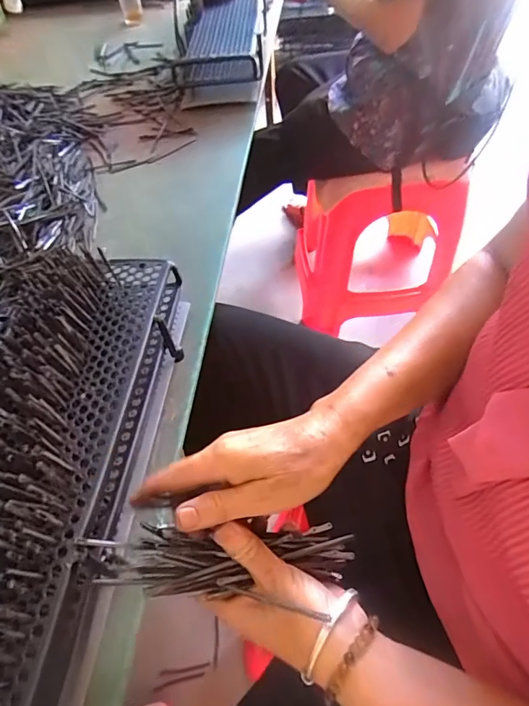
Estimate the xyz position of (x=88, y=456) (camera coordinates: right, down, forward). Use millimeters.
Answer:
(-138, 81, 336)

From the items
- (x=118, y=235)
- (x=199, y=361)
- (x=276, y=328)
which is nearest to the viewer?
(x=199, y=361)

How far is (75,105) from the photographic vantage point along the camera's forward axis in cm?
90.6

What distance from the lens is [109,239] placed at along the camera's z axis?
24.56 inches

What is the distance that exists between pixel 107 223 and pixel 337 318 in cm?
69.4

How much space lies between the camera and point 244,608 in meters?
0.280

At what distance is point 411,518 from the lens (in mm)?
355

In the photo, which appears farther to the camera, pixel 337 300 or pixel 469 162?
pixel 337 300

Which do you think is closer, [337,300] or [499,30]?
[499,30]

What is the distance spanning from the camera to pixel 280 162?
0.956 meters

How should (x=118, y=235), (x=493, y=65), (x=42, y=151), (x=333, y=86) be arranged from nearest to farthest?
(x=118, y=235) < (x=42, y=151) < (x=493, y=65) < (x=333, y=86)

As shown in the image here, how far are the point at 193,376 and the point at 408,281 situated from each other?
1.146 metres

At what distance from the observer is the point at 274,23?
1.123 m

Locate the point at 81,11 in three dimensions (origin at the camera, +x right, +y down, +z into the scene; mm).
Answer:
(-493, -914, 1181)

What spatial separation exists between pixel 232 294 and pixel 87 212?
75.4 cm

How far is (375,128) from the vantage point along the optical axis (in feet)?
2.760

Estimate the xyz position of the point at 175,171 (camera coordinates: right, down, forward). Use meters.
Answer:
(-0.152, -0.305, 0.743)

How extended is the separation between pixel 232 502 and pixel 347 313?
94.0 centimetres

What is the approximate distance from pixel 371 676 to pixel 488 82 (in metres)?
0.988

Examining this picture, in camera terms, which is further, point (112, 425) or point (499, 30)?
point (499, 30)

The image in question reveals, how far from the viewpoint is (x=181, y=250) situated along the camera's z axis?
60.0 cm

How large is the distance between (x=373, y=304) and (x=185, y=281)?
707 millimetres

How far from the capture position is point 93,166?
746mm
